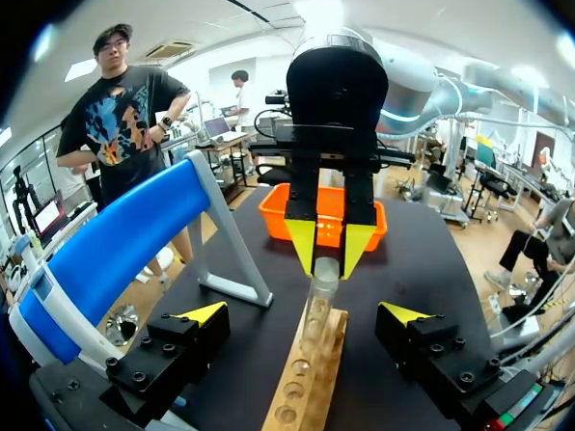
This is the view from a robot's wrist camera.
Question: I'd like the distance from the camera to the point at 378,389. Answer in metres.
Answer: 0.19 metres

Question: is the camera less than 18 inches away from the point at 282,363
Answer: yes

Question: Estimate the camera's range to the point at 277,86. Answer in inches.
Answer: 177 inches

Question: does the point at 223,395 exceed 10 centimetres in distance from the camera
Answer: yes

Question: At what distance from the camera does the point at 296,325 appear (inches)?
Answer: 12 inches

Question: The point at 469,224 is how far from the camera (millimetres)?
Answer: 1706 millimetres

